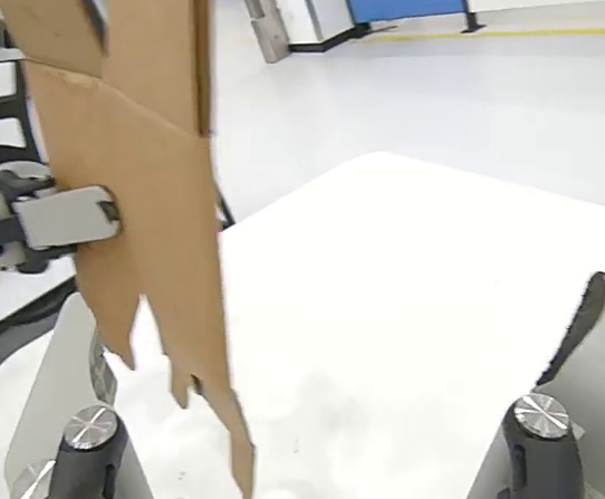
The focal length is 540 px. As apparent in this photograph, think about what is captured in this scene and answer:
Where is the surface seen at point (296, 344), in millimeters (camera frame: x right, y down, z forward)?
(-15, 89, 479)

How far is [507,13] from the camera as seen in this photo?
3582 millimetres

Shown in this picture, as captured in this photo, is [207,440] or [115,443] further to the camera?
[207,440]

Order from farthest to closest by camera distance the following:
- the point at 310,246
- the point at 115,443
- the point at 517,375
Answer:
the point at 310,246 > the point at 517,375 > the point at 115,443

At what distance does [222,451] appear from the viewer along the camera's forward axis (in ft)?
1.316

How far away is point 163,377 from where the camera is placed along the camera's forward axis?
0.503m

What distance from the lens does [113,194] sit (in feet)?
0.662

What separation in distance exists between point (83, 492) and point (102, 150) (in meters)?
0.142

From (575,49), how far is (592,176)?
55.30 inches

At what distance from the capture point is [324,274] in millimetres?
559

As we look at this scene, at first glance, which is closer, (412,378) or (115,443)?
(115,443)

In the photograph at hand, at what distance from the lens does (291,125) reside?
337.0 centimetres

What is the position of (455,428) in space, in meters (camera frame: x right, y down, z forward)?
(0.095, 0.120, 0.344)

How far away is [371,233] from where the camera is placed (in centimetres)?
59.5

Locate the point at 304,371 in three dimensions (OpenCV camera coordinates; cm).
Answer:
(-0.7, 10.5, 44.6)

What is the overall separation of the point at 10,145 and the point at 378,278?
1.085 ft

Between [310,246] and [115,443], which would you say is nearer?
[115,443]

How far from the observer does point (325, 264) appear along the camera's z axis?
576mm

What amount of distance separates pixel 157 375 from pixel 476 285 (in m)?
0.304

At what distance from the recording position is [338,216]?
0.659 m

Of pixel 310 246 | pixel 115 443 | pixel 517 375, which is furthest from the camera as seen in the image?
pixel 310 246

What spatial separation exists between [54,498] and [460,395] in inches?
12.89

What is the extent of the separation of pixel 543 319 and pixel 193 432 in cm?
28.7
